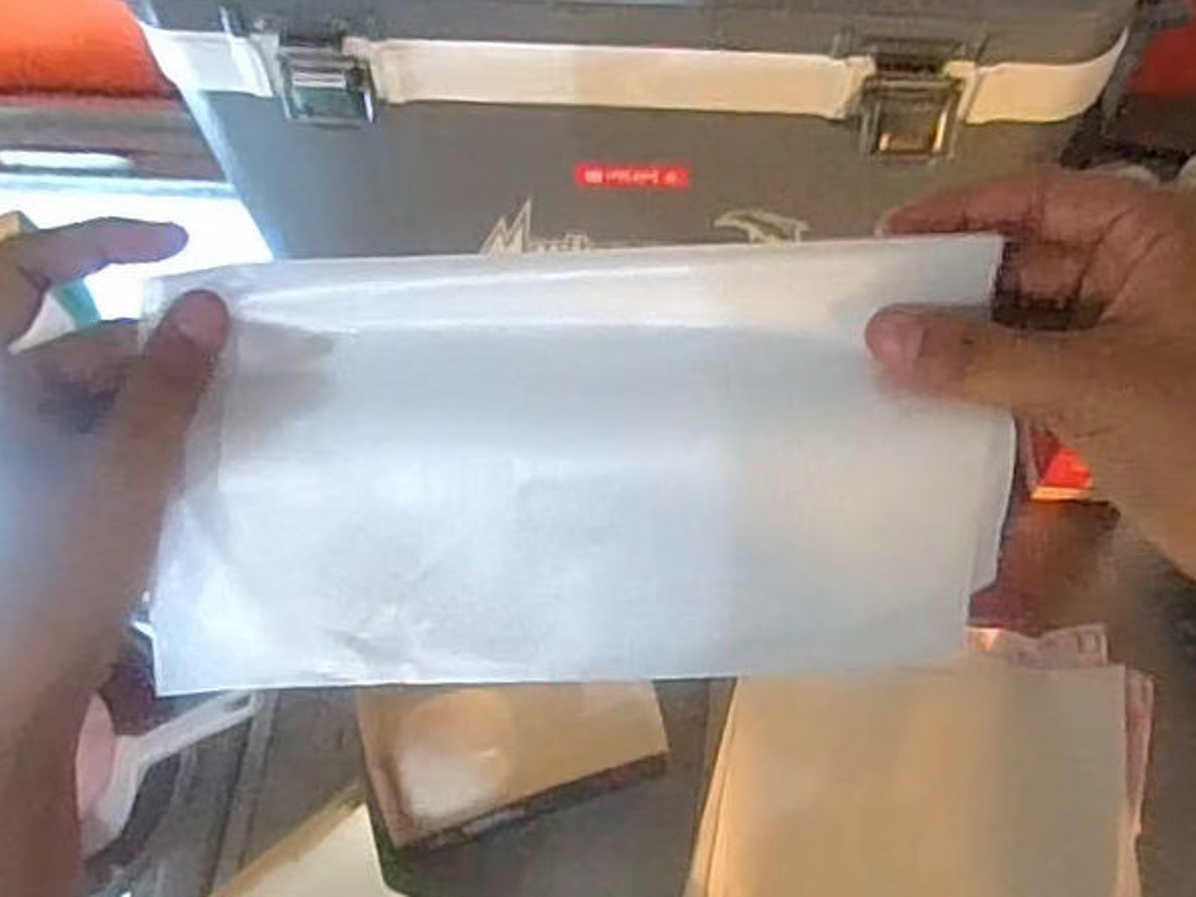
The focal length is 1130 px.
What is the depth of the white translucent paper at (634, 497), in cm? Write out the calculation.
Endpoints: (175, 497), (1017, 464)
Physical size ≈ 25.5 cm
Size in the image = sqrt((1017 - 175)^2 + (497 - 464)^2) = 843 px
Depth = focal length * physical size / size in the image = 1130 * 25.5 / 843 = 34.2 cm
